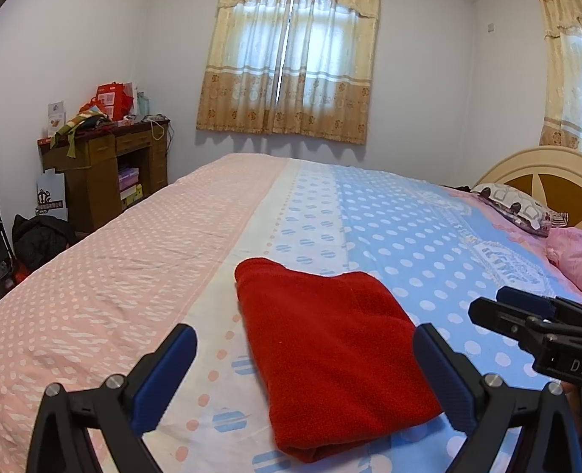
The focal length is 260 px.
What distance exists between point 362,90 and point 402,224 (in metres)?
1.74

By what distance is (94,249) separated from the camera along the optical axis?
0.40 meters

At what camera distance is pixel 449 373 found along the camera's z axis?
66 mm

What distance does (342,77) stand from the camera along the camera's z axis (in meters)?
1.88

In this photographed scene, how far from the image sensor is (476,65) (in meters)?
1.60

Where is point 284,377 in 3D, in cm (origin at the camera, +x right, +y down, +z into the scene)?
(-0.7, 11.3, 18.7)

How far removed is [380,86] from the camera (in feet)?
6.28

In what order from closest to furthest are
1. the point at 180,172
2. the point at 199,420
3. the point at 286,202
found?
1. the point at 199,420
2. the point at 286,202
3. the point at 180,172

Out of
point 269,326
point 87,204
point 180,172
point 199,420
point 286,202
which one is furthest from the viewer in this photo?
point 180,172

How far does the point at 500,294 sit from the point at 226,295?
0.33 metres

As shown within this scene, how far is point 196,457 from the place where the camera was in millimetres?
143

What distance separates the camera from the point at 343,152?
2.19 m

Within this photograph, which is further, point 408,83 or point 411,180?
point 408,83

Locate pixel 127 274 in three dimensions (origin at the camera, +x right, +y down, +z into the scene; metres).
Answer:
(-0.257, 0.056, 0.348)

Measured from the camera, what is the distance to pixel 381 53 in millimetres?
1782

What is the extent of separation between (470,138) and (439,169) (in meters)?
0.45

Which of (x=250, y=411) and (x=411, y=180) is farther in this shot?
(x=411, y=180)

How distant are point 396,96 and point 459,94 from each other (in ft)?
2.25

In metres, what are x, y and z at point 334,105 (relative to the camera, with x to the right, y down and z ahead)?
(0.355, -1.111, 1.982)

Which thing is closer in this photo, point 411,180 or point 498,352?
point 498,352

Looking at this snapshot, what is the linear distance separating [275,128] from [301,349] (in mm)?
2119

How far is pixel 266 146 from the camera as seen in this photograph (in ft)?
7.25

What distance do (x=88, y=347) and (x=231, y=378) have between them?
17.3cm
